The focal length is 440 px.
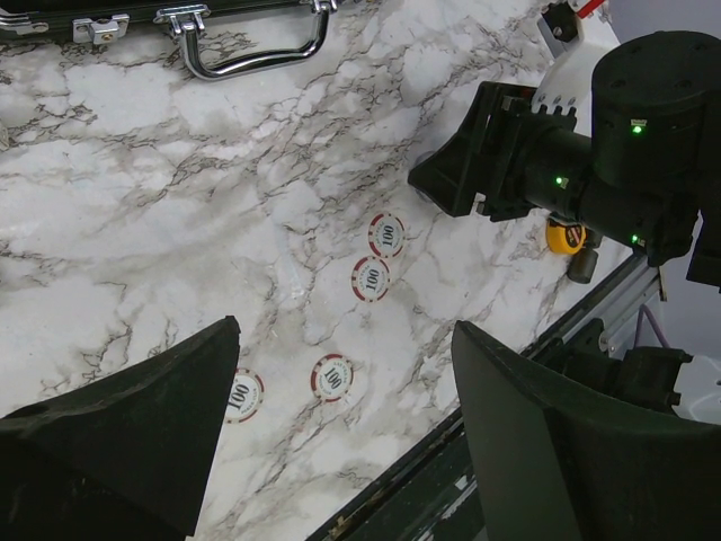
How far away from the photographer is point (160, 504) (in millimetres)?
93

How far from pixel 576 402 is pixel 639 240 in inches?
9.13

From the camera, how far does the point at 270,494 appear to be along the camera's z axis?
0.344 metres

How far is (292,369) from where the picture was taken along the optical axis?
0.350 m

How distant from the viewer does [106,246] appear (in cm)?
27.1

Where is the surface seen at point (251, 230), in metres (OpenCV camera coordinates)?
(-0.082, -0.033, 0.325)

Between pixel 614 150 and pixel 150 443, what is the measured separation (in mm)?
249

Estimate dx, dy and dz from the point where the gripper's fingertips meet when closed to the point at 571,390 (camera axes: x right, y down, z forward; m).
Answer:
(0.048, 0.004, -0.062)

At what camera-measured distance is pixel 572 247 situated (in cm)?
54.8

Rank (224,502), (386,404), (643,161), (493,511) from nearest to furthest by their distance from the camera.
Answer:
(493,511)
(643,161)
(224,502)
(386,404)

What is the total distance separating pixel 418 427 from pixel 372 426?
0.059 metres

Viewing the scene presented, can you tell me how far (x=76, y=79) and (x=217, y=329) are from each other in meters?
0.222

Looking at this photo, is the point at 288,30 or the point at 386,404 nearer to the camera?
the point at 288,30

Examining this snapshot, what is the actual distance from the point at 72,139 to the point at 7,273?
0.279 feet

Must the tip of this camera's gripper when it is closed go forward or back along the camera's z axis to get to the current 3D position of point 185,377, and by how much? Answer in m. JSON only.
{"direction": "back", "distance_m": 0.044}

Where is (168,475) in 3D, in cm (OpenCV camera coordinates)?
(-4.3, 4.4, 9.6)

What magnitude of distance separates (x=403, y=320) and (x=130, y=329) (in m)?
0.231

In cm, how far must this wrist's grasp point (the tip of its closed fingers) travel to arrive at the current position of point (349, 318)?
23.2

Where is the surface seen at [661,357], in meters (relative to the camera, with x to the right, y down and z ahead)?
(0.321, 0.088, 0.470)

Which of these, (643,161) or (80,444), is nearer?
(80,444)

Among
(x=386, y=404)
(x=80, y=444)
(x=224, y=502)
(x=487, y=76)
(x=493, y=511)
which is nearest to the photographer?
(x=80, y=444)

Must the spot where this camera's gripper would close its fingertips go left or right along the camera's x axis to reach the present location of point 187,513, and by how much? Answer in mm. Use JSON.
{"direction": "left", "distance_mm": 37}

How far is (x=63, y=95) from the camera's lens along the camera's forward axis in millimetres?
254

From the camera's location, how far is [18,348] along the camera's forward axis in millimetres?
248

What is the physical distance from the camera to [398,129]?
0.401 meters

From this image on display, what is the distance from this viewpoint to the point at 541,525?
3.08 inches

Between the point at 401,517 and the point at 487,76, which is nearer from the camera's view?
the point at 401,517
